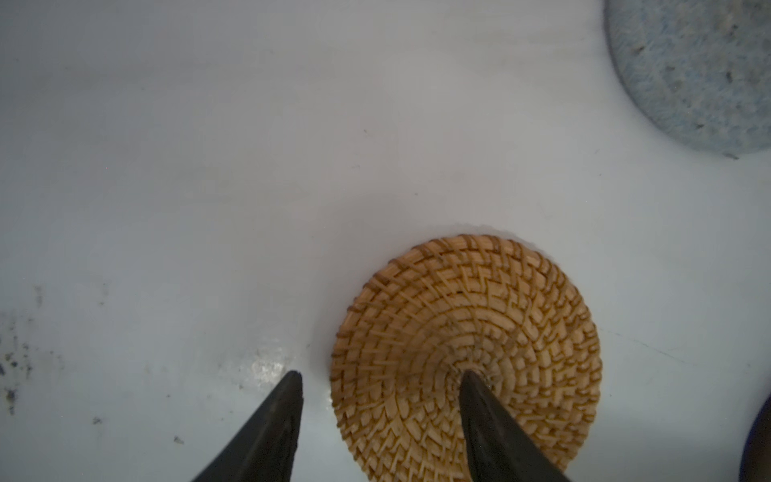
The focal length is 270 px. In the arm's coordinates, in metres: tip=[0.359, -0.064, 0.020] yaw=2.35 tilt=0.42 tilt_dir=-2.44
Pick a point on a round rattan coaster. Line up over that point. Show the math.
Round rattan coaster: pixel (480, 316)
Going straight down, the gripper lands at: (378, 375)
Error right in the picture ≈ 0.039 m
Error up in the picture ≈ 0.021 m
Picture right, in the arm's axes = (cos(yaw), sin(yaw)) = (cos(2.35), sin(2.35)) = (-0.703, 0.711)
Picture up, in the arm's axes = (-sin(yaw), cos(yaw)) = (-0.711, -0.703)
Move = error right × picture right + error up × picture up = 0.039 × (-0.703, 0.711) + 0.021 × (-0.711, -0.703) = (-0.042, 0.013) m
Target = tip + move = (0.359, -0.064) + (-0.042, 0.013) = (0.317, -0.051) m
Distance to move = √((-0.042)² + 0.013²) = 0.044 m
Lined up before moving (within 0.02 m)? 0.044 ≥ 0.02, so no
